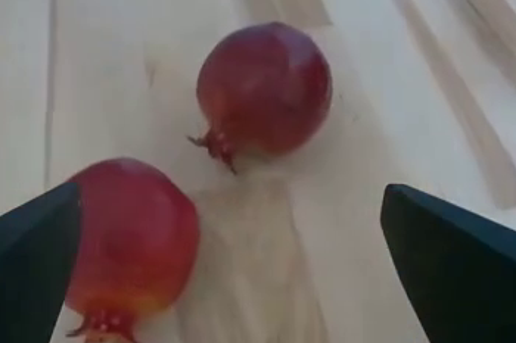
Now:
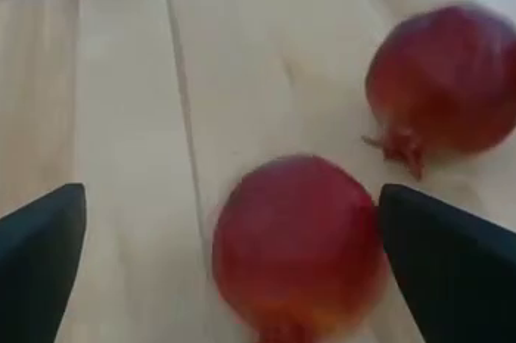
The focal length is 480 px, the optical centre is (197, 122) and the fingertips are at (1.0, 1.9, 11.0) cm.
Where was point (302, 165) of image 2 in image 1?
[123, 168]
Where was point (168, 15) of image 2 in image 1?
[50, 10]
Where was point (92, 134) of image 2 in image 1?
out of view
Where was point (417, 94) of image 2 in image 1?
[229, 103]
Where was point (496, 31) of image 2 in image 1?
[299, 49]
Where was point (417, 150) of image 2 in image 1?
[228, 153]
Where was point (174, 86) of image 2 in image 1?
[43, 83]
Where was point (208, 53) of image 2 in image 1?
[79, 51]
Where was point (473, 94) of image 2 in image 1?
[275, 104]
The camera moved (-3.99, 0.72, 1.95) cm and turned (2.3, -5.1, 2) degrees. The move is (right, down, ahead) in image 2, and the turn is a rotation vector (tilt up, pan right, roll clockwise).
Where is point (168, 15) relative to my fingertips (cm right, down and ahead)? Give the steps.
In image 1: (50, 10)
Lens distortion: small
Without the rotation = (50, 10) rotated by (-2.3, 5.1, -2) degrees = (93, 37)
Disparity in x = 93 − 168 = -75 px
Pixels from centre = 93 − 197 = -104 px
Depth = (focal length × move right − pixels from centre × move ahead) / disparity = (480 × (-3.99) − (-104) × 1.95) / (-75) = (-1915.2 − (-202.8)) / (-75) = -1712.4 / (-75) = 22.8 cm
Right of the camera = (x − centre x) × depth / focal length = (168 − 197) × 22.8 / 480 = -1.4 cm
Down from the camera = (y − centre y) × depth / focal length = (15 − 122) × 22.8 / 480 = -5.1 cm
Offset = (right, down, depth) − fingertips = (-1.4, -5.1, 22.8) − (1.0, 1.9, 11.0) = (-2.4, -7.0, 11.8) cm
Between the fingers? no
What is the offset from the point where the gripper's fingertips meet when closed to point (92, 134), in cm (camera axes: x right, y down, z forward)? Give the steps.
In image 1: out of view, so can't triangulate
Estimated depth ≈ 18.9 cm
Right of the camera = (x − centre x) × depth / focal length = (92 − 197) × 18.9 / 480 = -4.1 cm
Down from the camera = (y − centre y) × depth / focal length = (134 − 122) × 18.9 / 480 = 0.5 cm
Offset = (right, down, depth) − fingertips = (-4.1, 0.5, 18.9) − (1.0, 1.9, 11.0) = (-5.1, -1.4, 7.9) cm
Between the fingers? no
